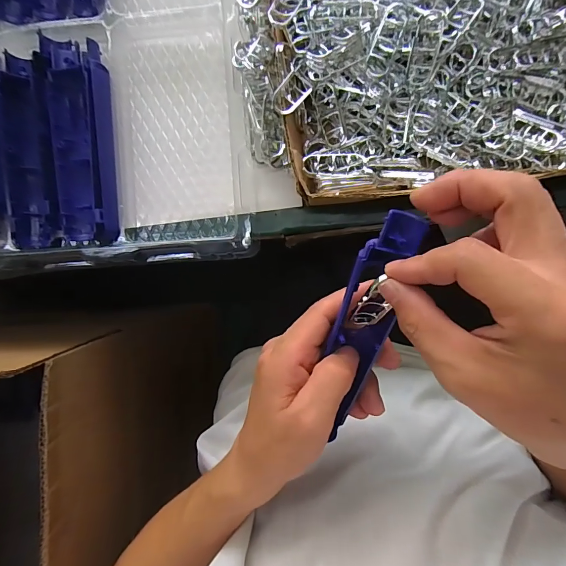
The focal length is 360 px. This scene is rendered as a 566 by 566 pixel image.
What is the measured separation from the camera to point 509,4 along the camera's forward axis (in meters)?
0.29

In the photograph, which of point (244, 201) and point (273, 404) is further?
point (244, 201)

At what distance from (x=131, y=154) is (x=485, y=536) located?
41.7cm

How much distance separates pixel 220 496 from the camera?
0.27 meters

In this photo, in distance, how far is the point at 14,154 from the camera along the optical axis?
32.8cm

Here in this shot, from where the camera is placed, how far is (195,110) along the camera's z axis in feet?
1.12

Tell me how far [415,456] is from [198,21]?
16.81 inches

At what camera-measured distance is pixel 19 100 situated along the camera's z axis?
323 mm

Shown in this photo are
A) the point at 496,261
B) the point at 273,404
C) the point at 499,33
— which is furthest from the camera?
the point at 499,33

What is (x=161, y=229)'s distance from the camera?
13.65 inches

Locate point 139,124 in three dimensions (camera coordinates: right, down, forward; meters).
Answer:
(-0.134, -0.148, 0.345)

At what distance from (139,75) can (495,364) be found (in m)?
0.37

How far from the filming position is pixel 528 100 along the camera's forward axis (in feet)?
0.99

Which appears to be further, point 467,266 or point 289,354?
point 289,354

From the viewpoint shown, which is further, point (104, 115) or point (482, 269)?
point (104, 115)

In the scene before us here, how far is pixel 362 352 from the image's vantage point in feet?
0.86

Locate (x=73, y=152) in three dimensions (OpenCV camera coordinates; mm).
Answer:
(-186, -116, 330)

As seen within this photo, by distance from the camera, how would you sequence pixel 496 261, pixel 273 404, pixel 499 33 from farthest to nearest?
1. pixel 499 33
2. pixel 273 404
3. pixel 496 261

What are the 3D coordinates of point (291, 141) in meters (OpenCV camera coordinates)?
(0.007, -0.116, 0.297)

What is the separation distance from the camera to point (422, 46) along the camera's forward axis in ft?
0.95

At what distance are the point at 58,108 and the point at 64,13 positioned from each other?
0.10 metres

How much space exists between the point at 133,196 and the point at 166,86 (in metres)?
0.11

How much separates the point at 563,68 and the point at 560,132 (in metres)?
0.06
